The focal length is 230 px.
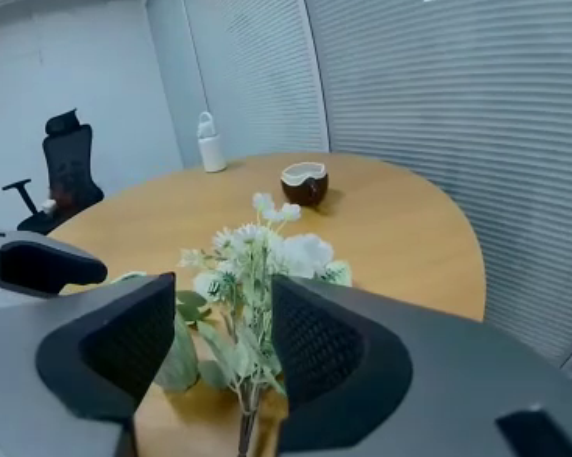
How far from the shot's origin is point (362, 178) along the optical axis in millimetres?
582

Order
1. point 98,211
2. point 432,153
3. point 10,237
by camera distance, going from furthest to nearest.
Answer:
point 432,153, point 98,211, point 10,237

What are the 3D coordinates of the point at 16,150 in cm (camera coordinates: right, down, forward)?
(-283.7, -63.9, 137.7)

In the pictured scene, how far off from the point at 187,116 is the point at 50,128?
48.06 inches

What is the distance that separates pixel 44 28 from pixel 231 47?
242.4 cm

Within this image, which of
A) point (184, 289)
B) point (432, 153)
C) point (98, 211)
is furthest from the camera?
point (432, 153)

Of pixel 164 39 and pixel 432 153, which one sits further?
pixel 164 39

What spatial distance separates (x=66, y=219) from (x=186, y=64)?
1501 mm

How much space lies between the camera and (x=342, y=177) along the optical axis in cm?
60.9

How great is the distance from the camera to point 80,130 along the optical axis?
1.156 metres

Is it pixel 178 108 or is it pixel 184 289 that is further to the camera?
pixel 178 108

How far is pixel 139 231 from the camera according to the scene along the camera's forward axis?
18.58 inches

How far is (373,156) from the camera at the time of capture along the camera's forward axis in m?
0.837

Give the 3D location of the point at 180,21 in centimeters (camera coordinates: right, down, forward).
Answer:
(-74.7, -158.3, 122.4)

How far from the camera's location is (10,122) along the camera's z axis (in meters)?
1.215

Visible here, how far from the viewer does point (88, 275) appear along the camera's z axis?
17.3 cm

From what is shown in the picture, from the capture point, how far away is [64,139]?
1149 millimetres

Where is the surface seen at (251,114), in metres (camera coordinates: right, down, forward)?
(-0.172, -0.627, 1.199)

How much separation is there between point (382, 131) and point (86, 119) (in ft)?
9.016

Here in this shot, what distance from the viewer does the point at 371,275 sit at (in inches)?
12.54

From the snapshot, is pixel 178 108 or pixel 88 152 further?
pixel 178 108

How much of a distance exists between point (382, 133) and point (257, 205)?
67.7 cm

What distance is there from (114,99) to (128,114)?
0.798 ft
